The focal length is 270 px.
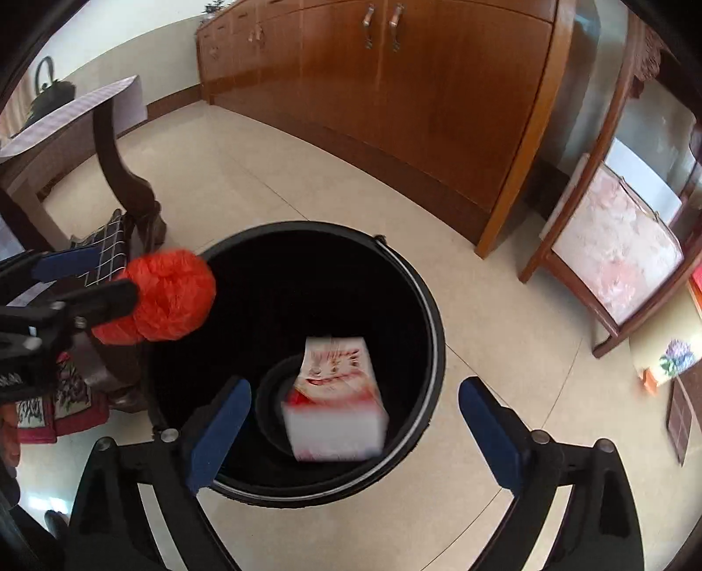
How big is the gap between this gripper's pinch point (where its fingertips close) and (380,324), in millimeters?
170

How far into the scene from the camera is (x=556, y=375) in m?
0.420

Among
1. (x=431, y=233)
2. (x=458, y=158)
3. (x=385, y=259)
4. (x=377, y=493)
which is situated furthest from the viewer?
(x=431, y=233)

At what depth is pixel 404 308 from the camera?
0.782 ft

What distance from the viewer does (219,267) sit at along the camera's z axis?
0.780ft

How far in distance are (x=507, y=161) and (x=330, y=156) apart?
611 millimetres

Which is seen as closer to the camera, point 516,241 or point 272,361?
point 272,361

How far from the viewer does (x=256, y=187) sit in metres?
0.714

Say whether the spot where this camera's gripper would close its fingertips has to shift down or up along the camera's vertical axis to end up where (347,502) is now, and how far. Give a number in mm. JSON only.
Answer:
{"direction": "down", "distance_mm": 244}

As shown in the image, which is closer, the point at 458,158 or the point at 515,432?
the point at 515,432

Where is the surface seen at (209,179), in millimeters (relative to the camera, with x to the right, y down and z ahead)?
(-496, -422, 757)

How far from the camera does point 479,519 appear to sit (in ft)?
0.919

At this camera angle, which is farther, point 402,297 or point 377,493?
point 377,493

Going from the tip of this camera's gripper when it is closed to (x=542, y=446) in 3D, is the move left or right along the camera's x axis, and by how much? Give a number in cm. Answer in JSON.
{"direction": "right", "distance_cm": 5.7}

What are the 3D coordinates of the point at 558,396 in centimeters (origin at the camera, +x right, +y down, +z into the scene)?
(40.3, 18.5, 39.5)

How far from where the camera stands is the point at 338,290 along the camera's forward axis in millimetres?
311

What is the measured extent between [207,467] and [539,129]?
1.859 ft

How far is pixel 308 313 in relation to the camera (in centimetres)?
35.4

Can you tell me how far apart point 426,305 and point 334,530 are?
335 millimetres

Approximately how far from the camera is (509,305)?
0.510m

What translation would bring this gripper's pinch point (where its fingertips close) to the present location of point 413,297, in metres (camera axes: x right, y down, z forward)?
(0.047, -0.041, 0.086)

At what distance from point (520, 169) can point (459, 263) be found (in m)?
0.252

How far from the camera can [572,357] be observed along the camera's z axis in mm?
442

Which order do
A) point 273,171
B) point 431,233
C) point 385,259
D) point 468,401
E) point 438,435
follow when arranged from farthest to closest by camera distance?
1. point 273,171
2. point 431,233
3. point 438,435
4. point 385,259
5. point 468,401

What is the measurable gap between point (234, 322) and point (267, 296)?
0.050 meters

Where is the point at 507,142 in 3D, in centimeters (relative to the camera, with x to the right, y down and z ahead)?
(28.9, -30.3, 38.1)

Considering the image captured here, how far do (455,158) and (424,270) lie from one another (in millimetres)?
263
